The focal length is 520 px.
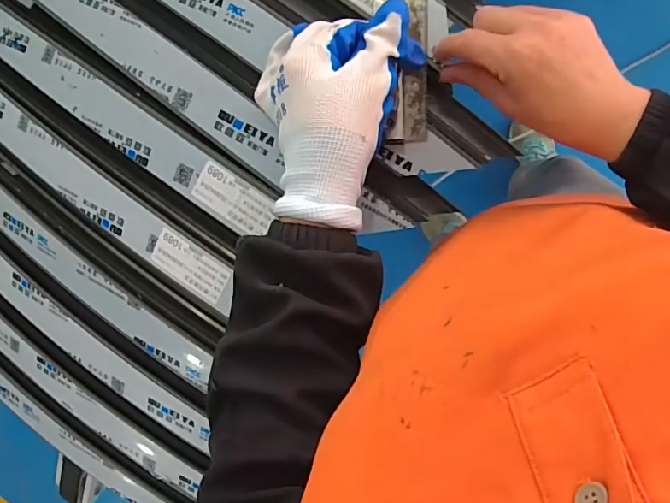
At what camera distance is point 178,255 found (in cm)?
40.9

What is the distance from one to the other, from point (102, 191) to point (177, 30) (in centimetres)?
14.0

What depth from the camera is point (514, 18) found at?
0.272 metres

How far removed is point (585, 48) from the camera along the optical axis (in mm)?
264

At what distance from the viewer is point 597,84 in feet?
0.851

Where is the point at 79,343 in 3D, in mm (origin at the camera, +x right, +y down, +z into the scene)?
(-253, 73, 458)

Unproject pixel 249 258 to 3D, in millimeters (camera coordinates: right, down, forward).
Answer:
(-47, 3, 286)

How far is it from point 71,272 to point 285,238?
264mm

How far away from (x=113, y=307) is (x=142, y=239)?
6.9cm

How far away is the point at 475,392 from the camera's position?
6.35 inches

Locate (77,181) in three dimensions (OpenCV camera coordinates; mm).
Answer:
(-231, -67, 418)

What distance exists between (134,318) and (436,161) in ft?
0.919

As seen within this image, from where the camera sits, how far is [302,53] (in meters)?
0.288

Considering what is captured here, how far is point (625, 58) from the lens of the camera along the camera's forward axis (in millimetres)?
1042

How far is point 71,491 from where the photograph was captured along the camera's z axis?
1.914 ft

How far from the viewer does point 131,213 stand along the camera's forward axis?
0.412 meters
